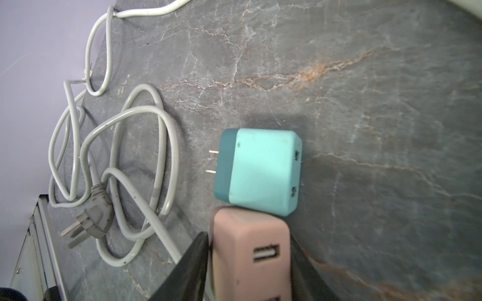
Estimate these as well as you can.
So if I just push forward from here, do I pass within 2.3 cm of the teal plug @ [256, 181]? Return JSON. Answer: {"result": false}
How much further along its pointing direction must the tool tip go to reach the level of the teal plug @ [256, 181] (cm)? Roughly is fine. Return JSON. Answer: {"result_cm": 1}
